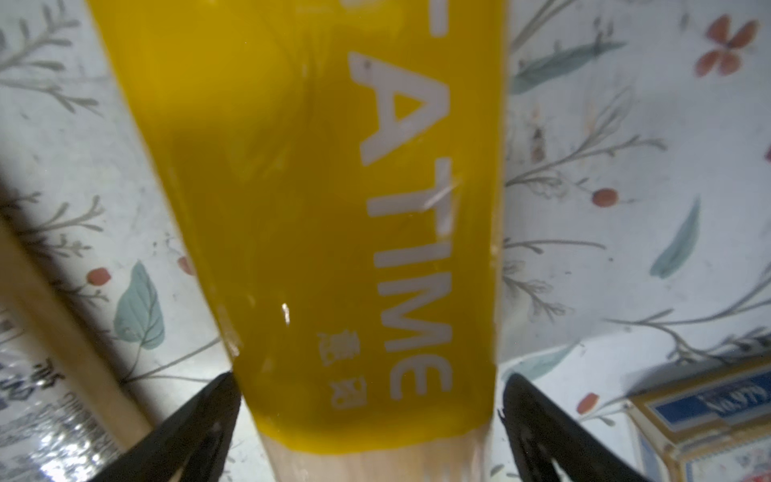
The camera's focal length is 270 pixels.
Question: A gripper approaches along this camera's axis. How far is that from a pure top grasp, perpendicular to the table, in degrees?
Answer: 23 deg

